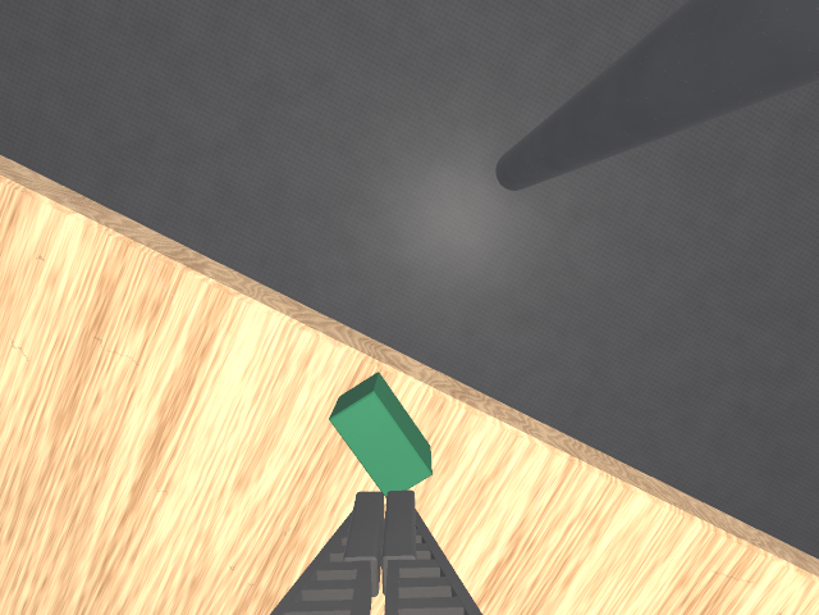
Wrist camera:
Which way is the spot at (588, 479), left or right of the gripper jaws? Right
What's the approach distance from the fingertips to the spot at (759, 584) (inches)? 1.4in
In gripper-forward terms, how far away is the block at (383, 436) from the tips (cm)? 1.5cm
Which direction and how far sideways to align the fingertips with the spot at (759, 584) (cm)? Right 15.5cm
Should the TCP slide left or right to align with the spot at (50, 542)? Left
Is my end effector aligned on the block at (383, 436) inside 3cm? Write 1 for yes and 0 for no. 1
